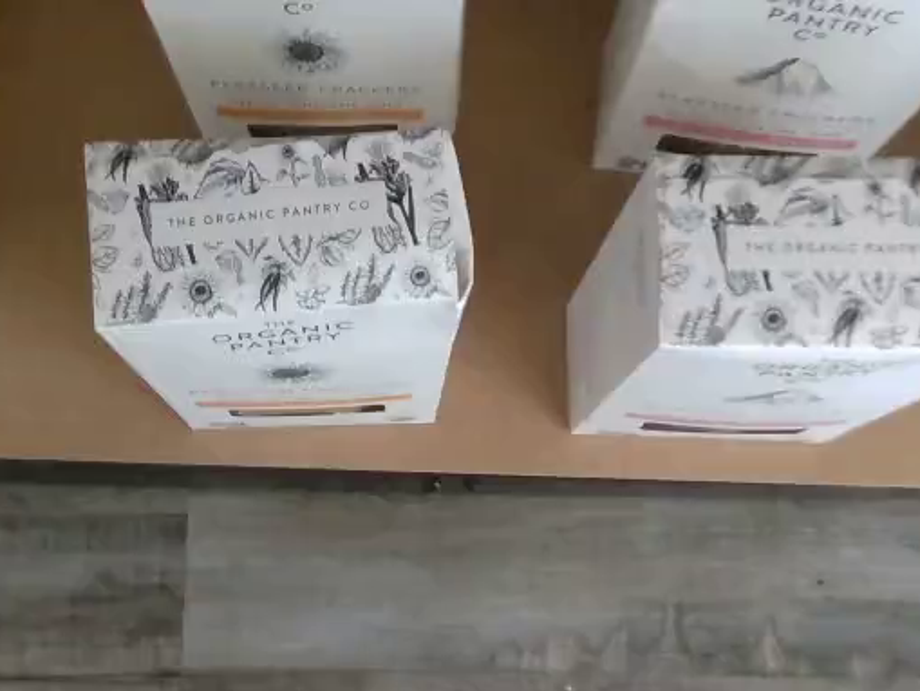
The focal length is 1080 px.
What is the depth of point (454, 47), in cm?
43.5
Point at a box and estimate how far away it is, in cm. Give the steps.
Location: (284, 281)
Opposite edges: (95, 289), (471, 275)
Size in pixels = sqrt((471 - 95)^2 + (289 - 275)^2) = 376 px
Real size: about 12.2 cm
Depth = focal length * real size / size in pixels = 1080 * 12.2 / 376 = 35.0 cm
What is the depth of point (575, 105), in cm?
55.9
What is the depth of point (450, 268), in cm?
35.0
